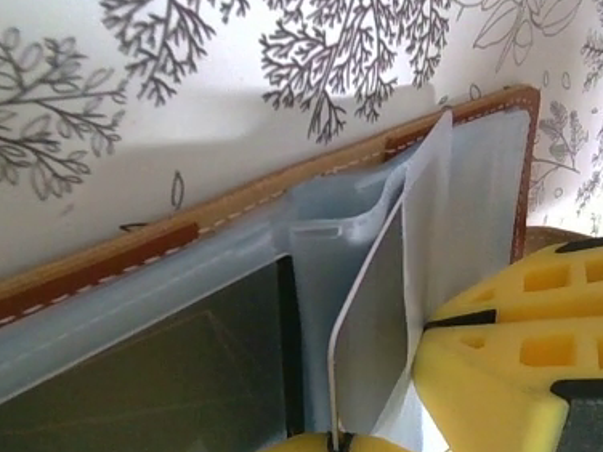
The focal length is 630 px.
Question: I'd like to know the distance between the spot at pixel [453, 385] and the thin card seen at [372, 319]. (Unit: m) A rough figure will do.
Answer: 0.03 m

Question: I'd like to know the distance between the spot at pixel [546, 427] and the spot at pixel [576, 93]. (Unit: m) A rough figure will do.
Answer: 0.11 m

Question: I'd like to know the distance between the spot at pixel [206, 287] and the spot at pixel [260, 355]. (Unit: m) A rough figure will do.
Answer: 0.02 m

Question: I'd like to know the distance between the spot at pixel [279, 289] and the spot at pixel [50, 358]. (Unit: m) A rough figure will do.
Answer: 0.04 m

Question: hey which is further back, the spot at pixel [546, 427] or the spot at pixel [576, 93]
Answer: The spot at pixel [576, 93]

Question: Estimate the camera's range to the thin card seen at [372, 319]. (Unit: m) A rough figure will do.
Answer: 0.10 m

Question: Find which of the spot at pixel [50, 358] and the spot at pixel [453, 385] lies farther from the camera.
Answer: The spot at pixel [453, 385]

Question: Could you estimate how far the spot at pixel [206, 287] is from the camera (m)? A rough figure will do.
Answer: 0.09 m

